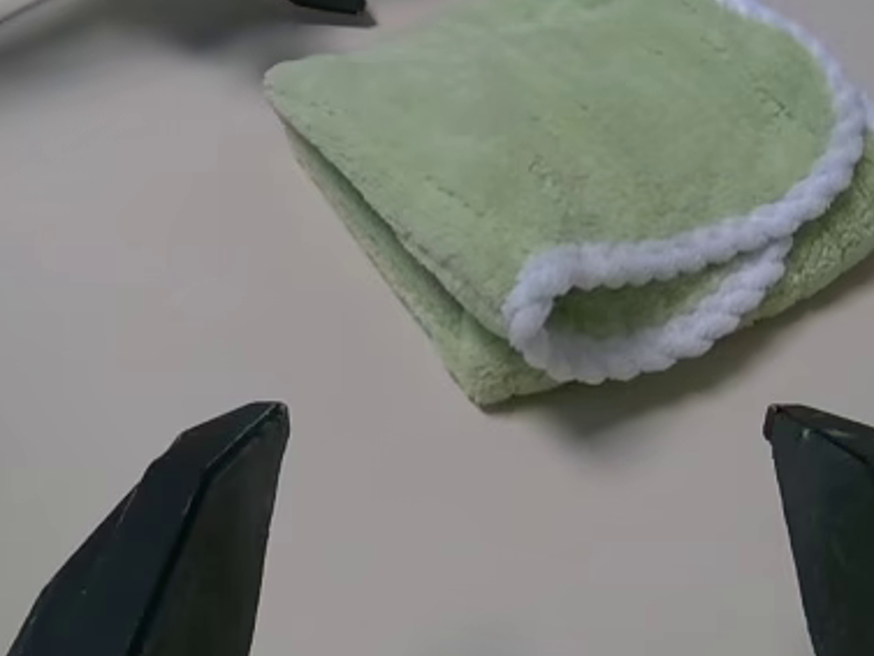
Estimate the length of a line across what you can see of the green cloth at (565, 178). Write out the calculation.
Actual span ≈ 13.5 cm
Edges: (372, 257), (839, 68)
Span in pixels = √((839 − 372)² + (257 − 68)²) = 504 px
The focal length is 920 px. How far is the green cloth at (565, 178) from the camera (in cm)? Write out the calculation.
Distance = focal length × actual span / span in pixels = 920 × 13.5 / 504 = 24.6 cm
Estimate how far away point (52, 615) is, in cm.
8.1
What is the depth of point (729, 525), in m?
0.193
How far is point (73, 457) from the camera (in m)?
0.220
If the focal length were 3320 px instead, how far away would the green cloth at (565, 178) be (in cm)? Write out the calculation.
Distance = focal length × actual span / span in pixels = 3320 × 13.5 / 504 = 88.9 cm
